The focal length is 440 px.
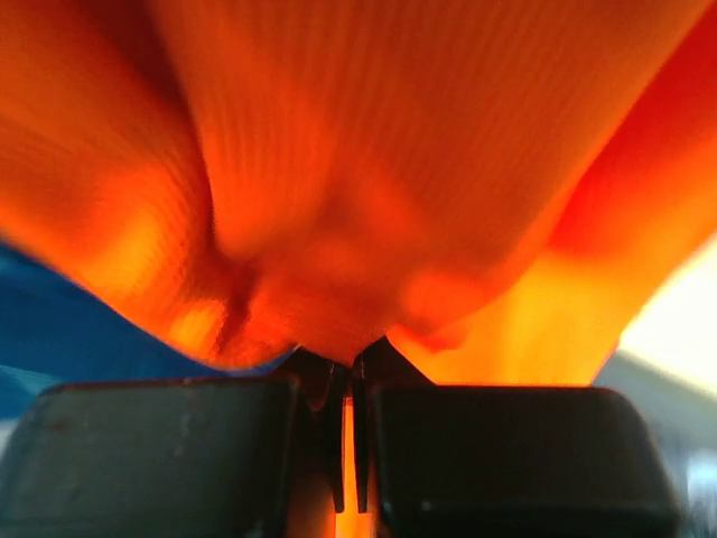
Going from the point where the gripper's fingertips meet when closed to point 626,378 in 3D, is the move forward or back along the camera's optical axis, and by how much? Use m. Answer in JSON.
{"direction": "forward", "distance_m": 0.088}

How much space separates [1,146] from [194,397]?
7.2 centimetres

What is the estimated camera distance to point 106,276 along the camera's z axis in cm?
9.3

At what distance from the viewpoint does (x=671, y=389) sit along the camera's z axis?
0.236 meters

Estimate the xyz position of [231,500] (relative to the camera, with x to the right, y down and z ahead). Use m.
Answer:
(-0.010, 0.018, 0.034)

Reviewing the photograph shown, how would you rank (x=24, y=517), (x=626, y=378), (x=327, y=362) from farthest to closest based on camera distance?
1. (x=626, y=378)
2. (x=327, y=362)
3. (x=24, y=517)

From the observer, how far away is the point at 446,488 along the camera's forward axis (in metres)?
0.033

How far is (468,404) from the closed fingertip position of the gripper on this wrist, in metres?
0.116

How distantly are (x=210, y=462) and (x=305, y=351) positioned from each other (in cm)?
7.0

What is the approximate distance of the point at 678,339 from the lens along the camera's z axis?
24.4 cm

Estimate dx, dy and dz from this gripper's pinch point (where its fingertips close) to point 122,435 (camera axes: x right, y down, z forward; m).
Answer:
(-0.015, -0.006, -0.117)

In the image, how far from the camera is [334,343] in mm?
100

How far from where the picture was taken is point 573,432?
32mm

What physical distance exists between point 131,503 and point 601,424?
0.034 m

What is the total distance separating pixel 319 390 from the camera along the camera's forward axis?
0.267 feet

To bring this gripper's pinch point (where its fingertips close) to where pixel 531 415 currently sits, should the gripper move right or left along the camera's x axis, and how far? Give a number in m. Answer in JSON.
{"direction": "right", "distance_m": 0.016}

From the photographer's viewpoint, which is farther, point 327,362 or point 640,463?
point 327,362

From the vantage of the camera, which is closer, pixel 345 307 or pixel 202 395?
pixel 202 395

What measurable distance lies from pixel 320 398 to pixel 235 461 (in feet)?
0.136

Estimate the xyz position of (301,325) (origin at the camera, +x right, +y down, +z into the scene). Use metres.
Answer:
(-0.013, 0.013, 0.101)

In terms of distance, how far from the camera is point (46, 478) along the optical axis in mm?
30

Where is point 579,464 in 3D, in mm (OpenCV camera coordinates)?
(16, 14, 31)

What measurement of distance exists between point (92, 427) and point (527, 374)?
0.175m

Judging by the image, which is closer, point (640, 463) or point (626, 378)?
point (640, 463)

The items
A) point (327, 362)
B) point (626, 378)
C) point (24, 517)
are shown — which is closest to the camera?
point (24, 517)

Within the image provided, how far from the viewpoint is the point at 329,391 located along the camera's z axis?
8.4 centimetres
